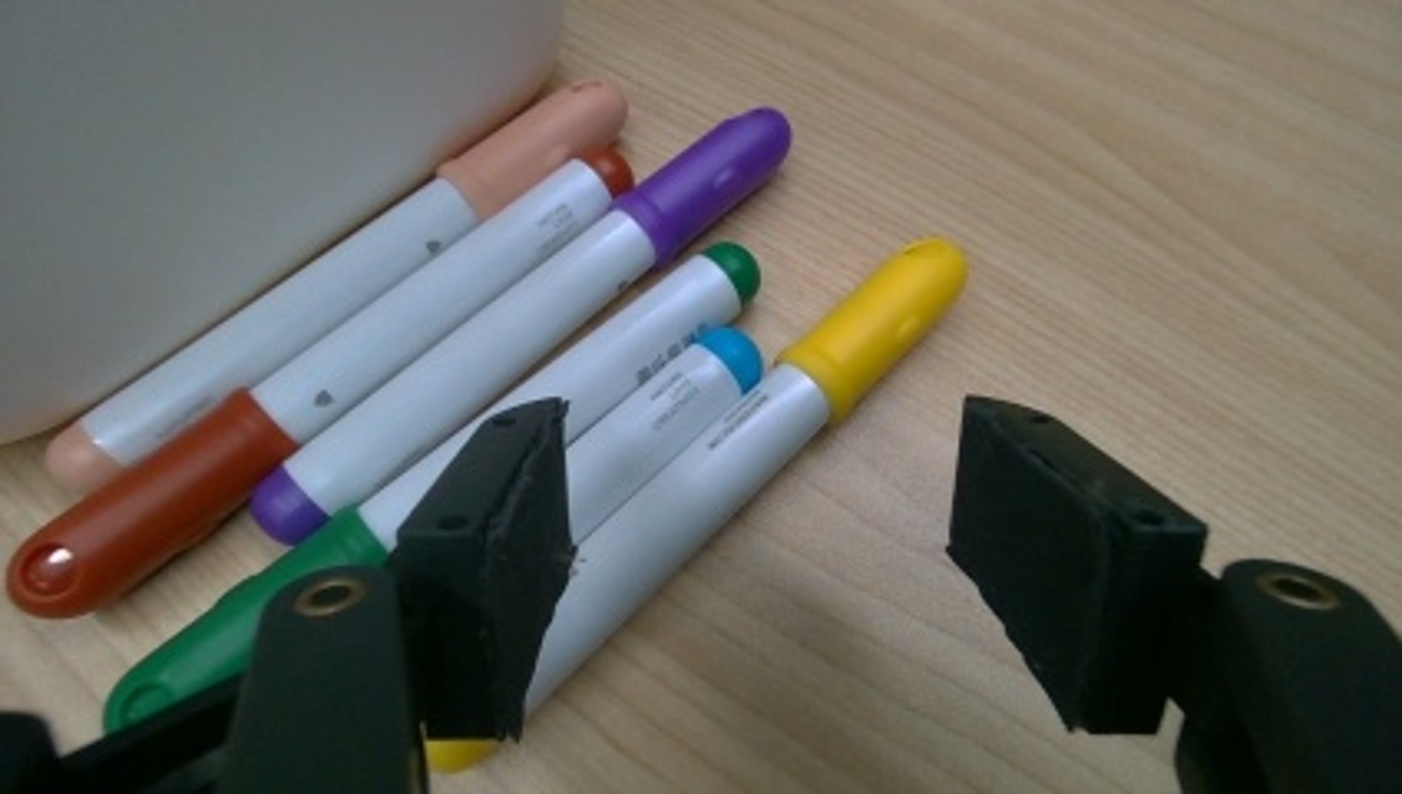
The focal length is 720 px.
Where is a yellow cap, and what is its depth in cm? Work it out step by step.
Location: (887, 312)
Edge pixels: (856, 292), (907, 349)
Apparent size = √((907 - 856)² + (349 - 292)²) = 76 px
Actual size ≈ 1.5 cm
Depth = focal length × actual size / apparent size = 720 × 1.5 / 76 = 14.2 cm
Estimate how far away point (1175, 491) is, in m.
0.143
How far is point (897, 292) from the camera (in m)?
0.141
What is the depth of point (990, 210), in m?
0.171
